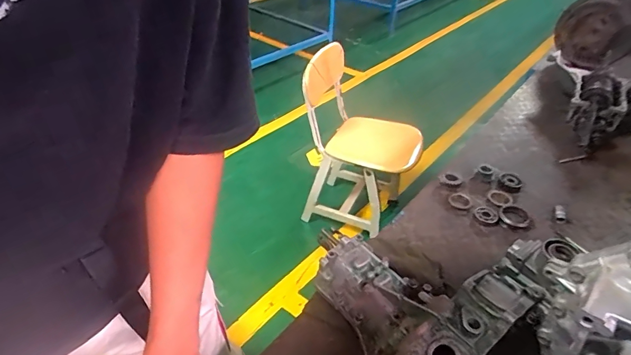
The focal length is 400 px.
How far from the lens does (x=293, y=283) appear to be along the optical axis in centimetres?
160.6

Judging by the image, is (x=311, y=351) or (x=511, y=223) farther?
(x=511, y=223)

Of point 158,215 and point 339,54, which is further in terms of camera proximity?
point 339,54

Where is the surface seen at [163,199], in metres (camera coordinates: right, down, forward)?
(-0.155, 0.022, 0.412)

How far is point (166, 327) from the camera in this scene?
1.377ft

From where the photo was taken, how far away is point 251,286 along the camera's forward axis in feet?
5.15

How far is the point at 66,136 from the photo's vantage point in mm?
279

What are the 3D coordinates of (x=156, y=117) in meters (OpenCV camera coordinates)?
(-0.138, -0.052, 0.350)

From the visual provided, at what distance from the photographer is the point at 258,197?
222.3 centimetres

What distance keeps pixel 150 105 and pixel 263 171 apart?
6.536ft

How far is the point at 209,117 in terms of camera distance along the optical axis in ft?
1.29

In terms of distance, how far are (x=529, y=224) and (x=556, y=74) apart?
0.93 m

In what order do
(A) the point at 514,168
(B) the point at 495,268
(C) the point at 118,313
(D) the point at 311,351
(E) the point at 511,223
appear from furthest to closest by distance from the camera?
1. (A) the point at 514,168
2. (E) the point at 511,223
3. (B) the point at 495,268
4. (D) the point at 311,351
5. (C) the point at 118,313

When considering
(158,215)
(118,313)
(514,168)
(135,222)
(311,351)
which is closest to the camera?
(158,215)

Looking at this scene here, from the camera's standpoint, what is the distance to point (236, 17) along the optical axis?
13.52 inches

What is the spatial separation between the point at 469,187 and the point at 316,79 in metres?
0.69

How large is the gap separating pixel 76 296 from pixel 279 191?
1.79 metres

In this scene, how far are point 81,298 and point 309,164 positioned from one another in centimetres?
183.5

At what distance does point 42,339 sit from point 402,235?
26.39 inches

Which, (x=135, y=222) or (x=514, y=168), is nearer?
(x=135, y=222)

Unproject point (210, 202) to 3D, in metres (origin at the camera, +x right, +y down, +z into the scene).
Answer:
(-0.111, 0.026, 0.426)

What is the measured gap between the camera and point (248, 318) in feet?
4.87

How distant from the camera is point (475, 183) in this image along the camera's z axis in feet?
3.80
